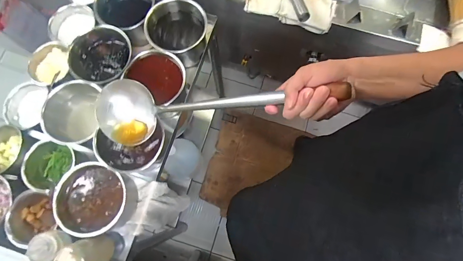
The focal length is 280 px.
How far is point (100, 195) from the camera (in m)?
0.603
